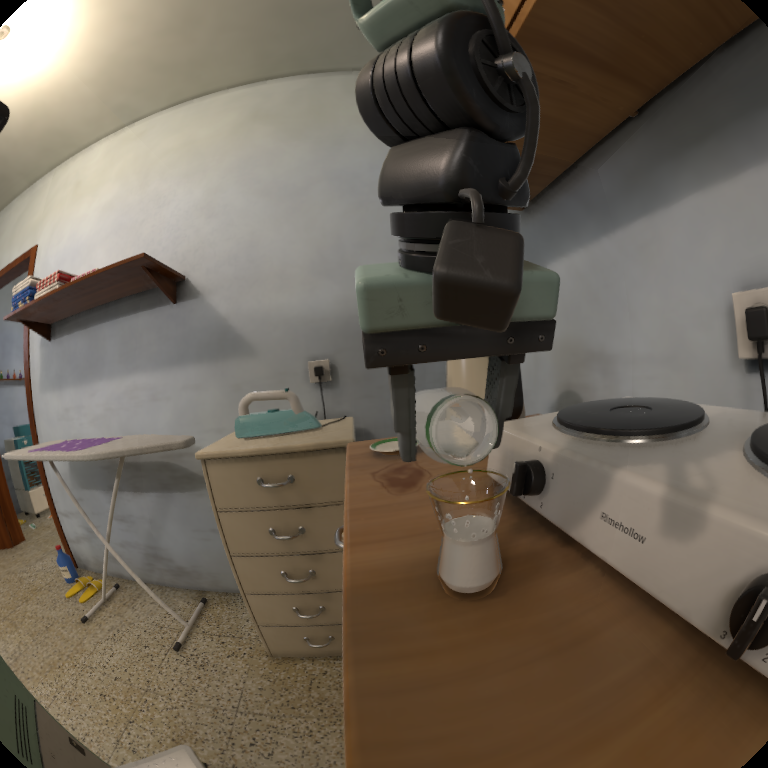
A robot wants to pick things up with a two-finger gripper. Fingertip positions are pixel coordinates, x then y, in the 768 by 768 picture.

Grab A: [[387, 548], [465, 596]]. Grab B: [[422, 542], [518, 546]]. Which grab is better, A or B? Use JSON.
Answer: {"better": "B", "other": "misses"}

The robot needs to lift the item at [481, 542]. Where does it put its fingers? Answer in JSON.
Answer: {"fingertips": [[414, 540], [523, 555]]}

